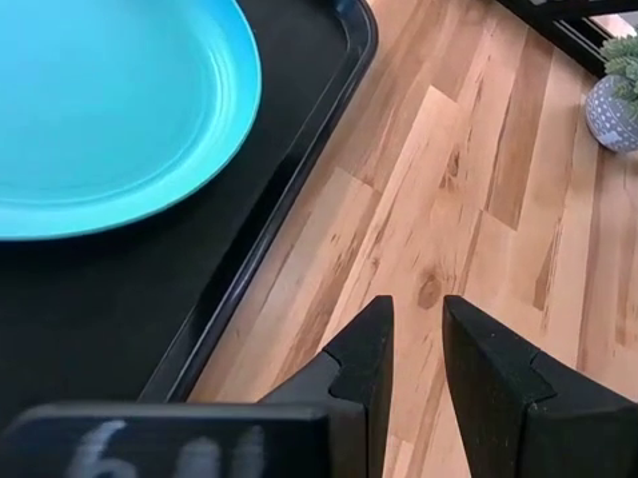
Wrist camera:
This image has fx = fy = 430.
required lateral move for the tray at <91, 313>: Left
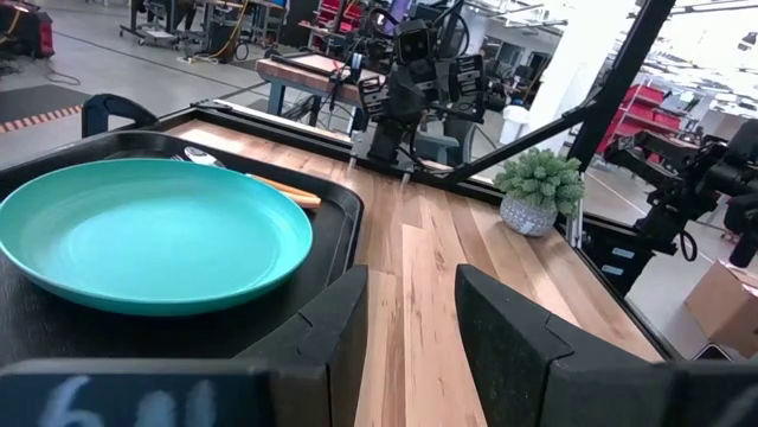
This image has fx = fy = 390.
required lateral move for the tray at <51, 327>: Left
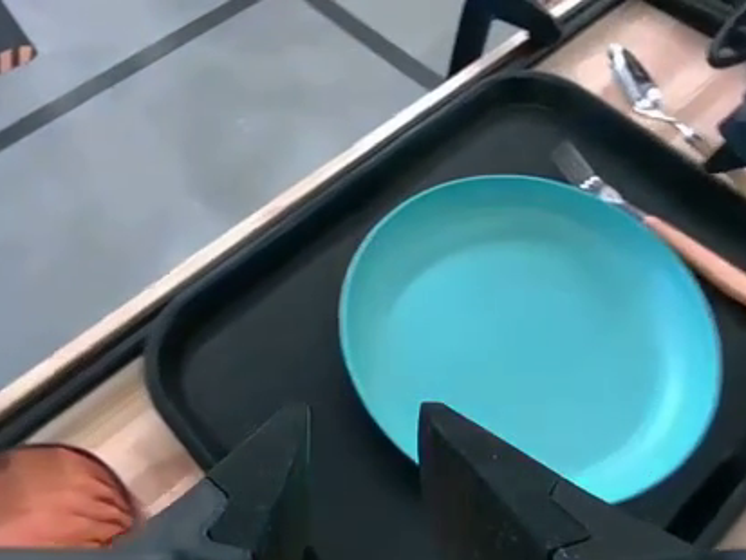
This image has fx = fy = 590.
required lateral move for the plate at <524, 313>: Right
